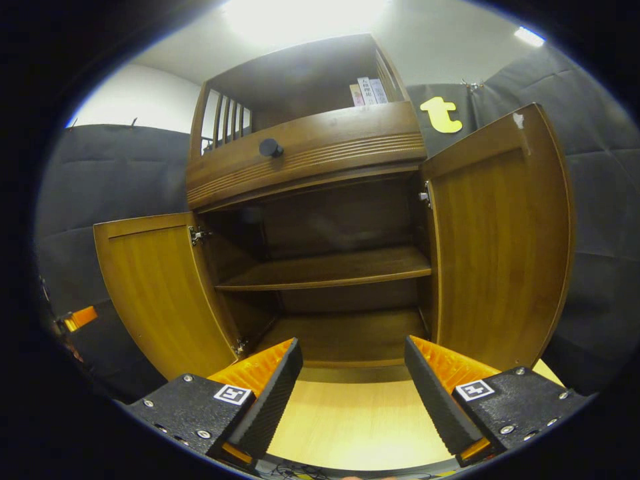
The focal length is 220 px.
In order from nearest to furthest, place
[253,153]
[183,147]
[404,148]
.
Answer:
[404,148] → [253,153] → [183,147]

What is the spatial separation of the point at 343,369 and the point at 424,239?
1.664ft

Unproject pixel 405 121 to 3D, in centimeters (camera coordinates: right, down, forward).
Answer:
(14.3, -24.4, 30.7)

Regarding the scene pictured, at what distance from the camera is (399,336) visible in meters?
0.53

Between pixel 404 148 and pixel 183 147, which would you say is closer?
pixel 404 148

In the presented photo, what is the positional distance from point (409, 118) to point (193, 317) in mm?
647

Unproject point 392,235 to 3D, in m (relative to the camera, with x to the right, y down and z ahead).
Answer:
(0.226, -0.016, 0.643)

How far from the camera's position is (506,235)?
5.43 inches

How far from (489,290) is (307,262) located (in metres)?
0.46

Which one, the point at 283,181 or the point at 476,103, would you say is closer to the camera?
the point at 283,181

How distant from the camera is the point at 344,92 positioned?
0.61 m

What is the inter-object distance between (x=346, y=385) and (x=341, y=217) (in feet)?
1.93

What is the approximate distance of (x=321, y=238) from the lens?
27.53 inches

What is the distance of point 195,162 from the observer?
0.43 m

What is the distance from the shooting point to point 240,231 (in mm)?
630

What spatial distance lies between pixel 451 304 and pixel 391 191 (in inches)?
17.68

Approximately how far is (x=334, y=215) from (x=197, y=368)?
0.64 meters

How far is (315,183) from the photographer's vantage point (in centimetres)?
36.9

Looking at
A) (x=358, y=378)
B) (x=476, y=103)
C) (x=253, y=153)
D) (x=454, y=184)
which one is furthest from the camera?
(x=476, y=103)

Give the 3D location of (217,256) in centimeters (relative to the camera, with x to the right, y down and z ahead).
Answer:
(-27.4, 4.6, 51.9)

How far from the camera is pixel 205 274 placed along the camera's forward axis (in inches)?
18.41

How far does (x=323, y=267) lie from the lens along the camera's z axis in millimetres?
507

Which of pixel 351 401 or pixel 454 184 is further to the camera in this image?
pixel 351 401
